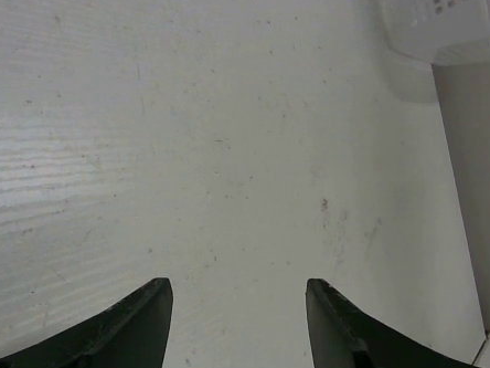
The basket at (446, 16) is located 42.4 centimeters from the end effector's fingertips.
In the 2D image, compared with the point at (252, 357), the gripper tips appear higher.
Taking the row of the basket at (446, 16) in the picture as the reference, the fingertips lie below it.
